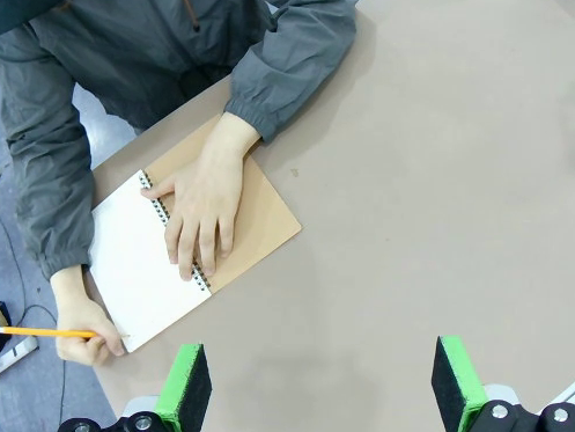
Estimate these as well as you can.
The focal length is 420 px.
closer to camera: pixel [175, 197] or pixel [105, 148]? Pixel [175, 197].
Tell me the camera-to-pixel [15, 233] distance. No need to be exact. 170 centimetres.
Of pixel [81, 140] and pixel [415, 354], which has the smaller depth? Pixel [415, 354].
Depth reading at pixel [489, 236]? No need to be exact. 45 centimetres.
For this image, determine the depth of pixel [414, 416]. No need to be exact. 41 centimetres.
